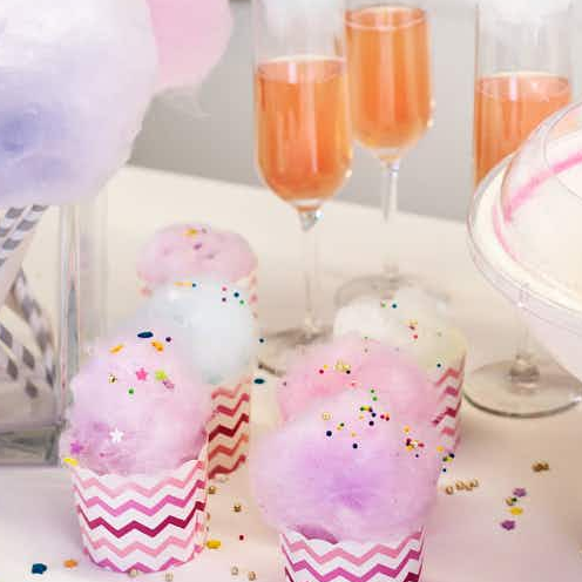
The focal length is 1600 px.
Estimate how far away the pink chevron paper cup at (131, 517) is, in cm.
110.3
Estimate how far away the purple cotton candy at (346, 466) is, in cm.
98.1
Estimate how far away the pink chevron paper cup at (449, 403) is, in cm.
124.0
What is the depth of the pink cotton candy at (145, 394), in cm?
106.8
